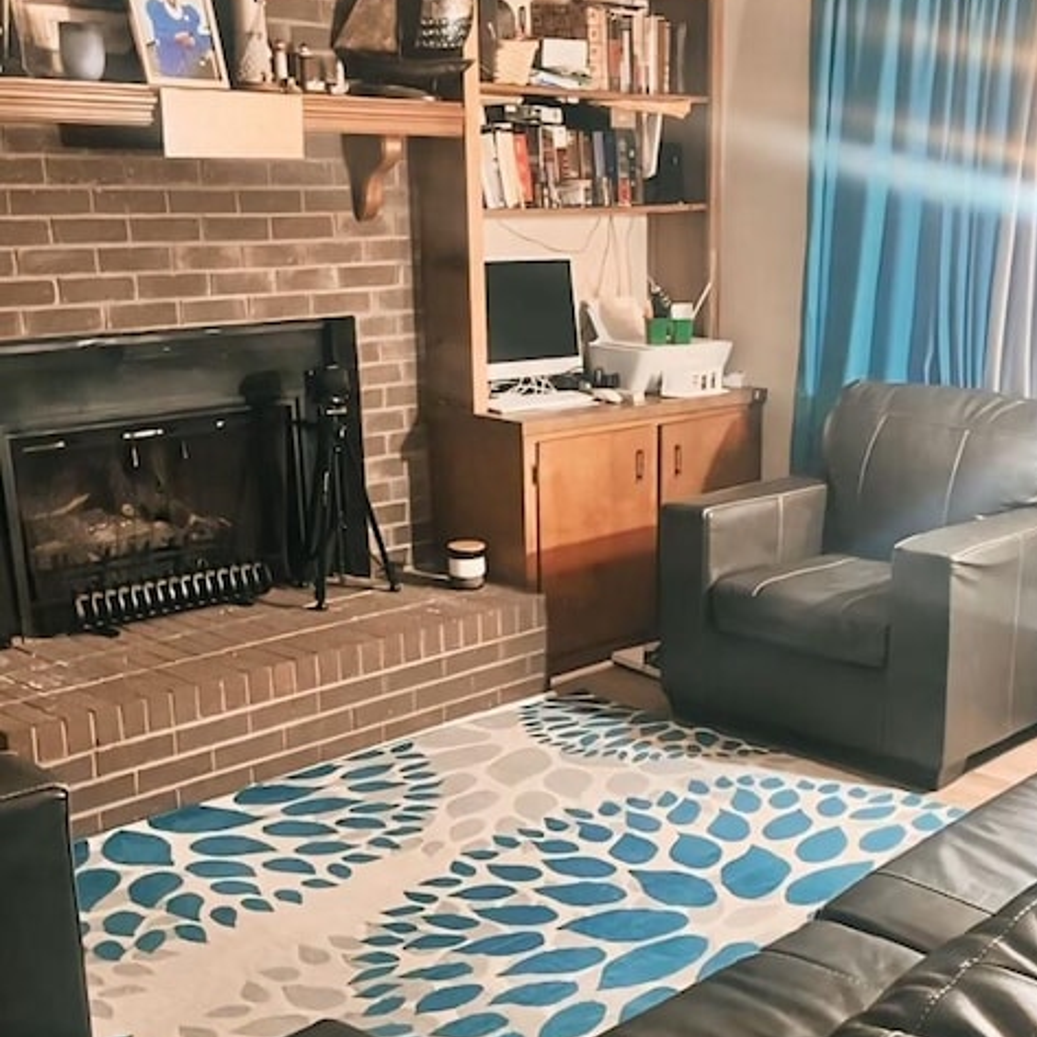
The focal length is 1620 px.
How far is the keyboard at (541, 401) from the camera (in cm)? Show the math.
Edges: (489, 406), (594, 400)
Actual size ≈ 30.5 cm
Apparent size = √((594 - 489)² + (406 - 400)²) = 105 px
Distance from the camera = focal length × actual size / apparent size = 1620 × 30.5 / 105 = 470.6 cm
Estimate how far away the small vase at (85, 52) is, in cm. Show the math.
Edges: (83, 23), (83, 82)
Actual size ≈ 13.5 cm
Apparent size = 82 - 23 = 59 px
Distance from the camera = focal length × actual size / apparent size = 1620 × 13.5 / 59 = 370.7 cm
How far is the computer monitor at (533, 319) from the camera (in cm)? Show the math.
Edges: (532, 258), (532, 377)
Actual size ≈ 35.4 cm
Apparent size = 377 - 258 = 119 px
Distance from the camera = focal length × actual size / apparent size = 1620 × 35.4 / 119 = 481.9 cm
